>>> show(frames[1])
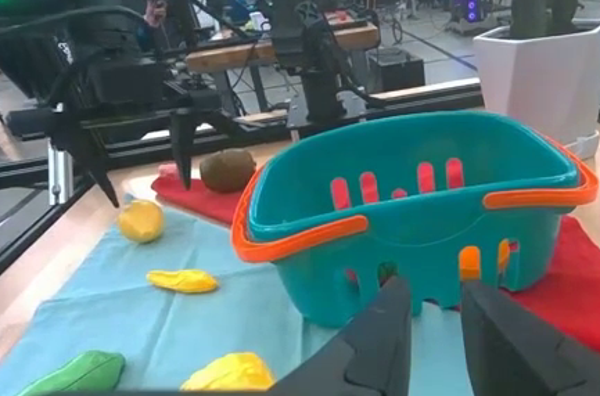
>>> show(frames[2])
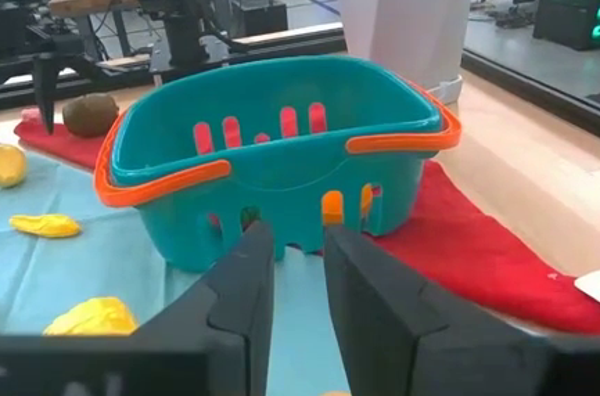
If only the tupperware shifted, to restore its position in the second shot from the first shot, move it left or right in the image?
Left
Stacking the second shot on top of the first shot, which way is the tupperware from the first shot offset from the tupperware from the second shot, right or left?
Right
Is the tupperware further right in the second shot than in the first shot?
No
